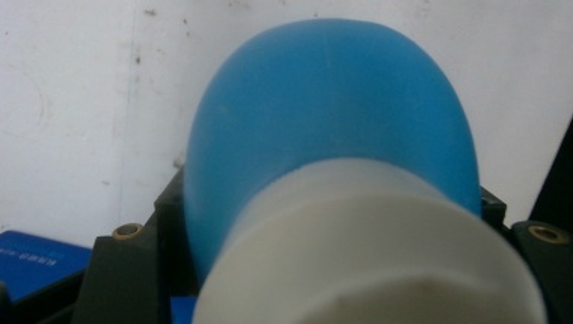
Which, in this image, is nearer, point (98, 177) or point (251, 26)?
point (251, 26)

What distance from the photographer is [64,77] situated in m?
0.223

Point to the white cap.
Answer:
(368, 265)

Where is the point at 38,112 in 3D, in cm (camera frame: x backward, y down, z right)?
(-23.0, -3.6, -17.8)

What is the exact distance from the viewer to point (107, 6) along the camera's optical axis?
211mm

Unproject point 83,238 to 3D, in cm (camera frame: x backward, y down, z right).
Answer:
(-25.3, 6.0, -15.9)

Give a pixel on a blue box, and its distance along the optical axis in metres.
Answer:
[21, 258], 0.228 metres

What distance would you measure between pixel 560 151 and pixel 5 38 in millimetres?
393

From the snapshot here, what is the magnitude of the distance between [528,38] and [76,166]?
32.2 centimetres

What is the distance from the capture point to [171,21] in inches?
8.34

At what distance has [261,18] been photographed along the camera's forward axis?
0.210m

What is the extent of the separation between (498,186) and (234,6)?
0.719ft

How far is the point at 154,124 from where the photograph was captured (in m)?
0.229

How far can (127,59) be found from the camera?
0.717 ft

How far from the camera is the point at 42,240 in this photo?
251 millimetres

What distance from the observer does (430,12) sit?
0.676ft

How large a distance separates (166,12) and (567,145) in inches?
11.52

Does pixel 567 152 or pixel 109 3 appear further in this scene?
pixel 567 152
